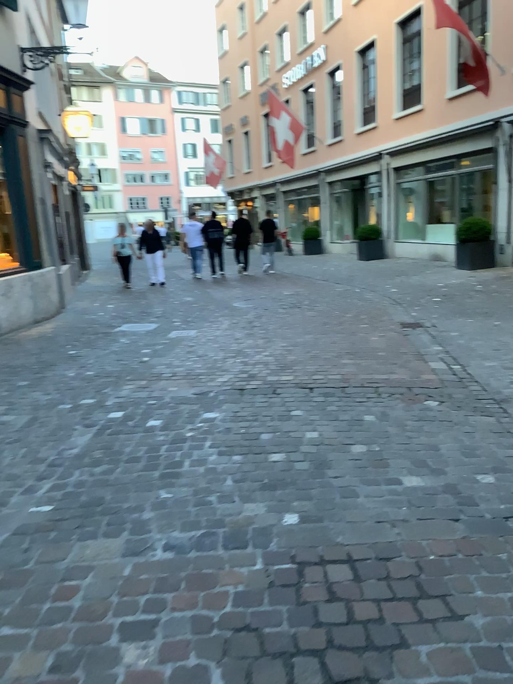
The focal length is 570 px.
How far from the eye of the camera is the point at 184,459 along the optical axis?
3064 mm

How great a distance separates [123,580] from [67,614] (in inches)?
8.8

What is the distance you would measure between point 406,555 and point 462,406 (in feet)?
5.89

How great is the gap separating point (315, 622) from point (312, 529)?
56cm

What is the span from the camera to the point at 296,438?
327 cm

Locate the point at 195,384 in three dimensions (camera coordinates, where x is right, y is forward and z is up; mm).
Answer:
(-475, 4461, -396)

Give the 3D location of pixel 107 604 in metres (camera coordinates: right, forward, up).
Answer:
(-0.50, 1.92, -0.91)

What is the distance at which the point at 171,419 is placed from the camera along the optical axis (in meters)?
3.70

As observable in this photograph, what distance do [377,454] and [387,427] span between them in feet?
1.32

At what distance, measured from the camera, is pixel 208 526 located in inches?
93.6

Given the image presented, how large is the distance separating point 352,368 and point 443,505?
2282 mm

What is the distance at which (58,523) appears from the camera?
2473 millimetres

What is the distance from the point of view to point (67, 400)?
4.23m

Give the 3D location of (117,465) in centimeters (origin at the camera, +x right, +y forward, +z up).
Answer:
(-74, 305, -70)

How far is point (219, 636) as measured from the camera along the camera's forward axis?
5.70 feet

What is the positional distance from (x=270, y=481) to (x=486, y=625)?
1225mm

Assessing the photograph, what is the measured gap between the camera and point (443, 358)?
4.89 m

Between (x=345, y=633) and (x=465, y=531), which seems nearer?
(x=345, y=633)

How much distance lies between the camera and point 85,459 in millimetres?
3146
